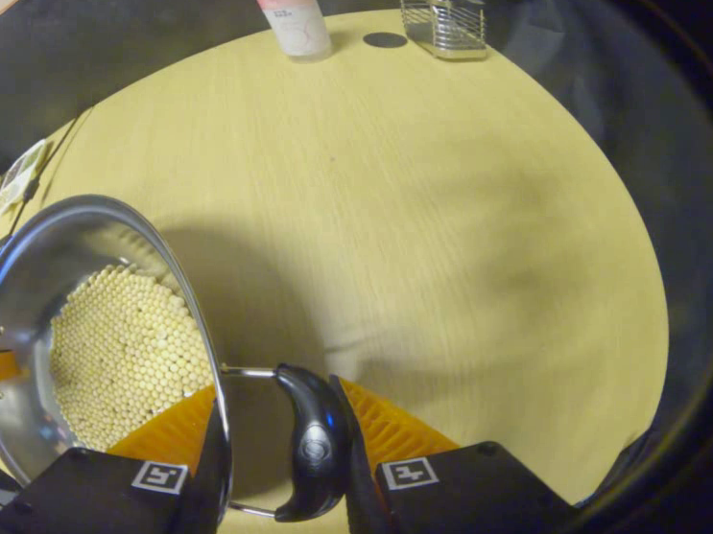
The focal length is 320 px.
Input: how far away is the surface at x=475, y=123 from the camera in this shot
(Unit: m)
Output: about 0.239 m
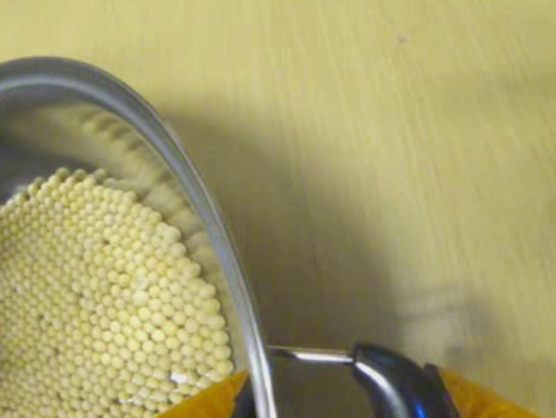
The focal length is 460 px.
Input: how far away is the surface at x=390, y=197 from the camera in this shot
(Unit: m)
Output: about 0.179 m
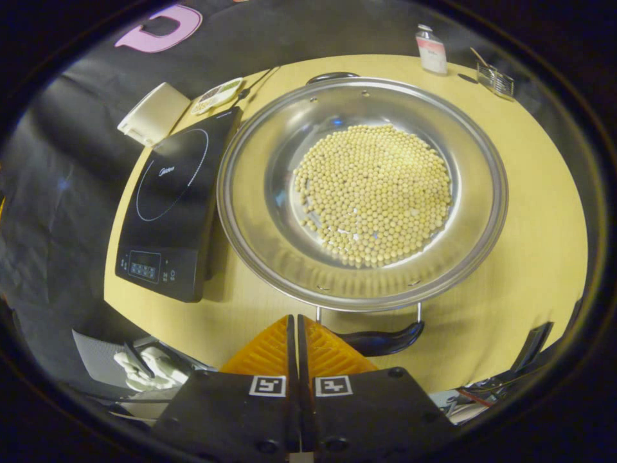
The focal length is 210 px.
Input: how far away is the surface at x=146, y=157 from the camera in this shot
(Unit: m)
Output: about 0.452 m
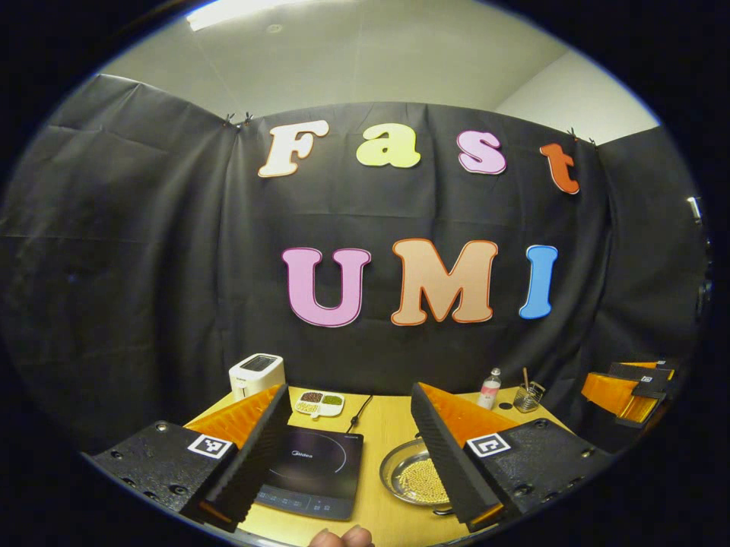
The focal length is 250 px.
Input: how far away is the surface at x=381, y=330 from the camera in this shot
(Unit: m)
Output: about 0.755 m
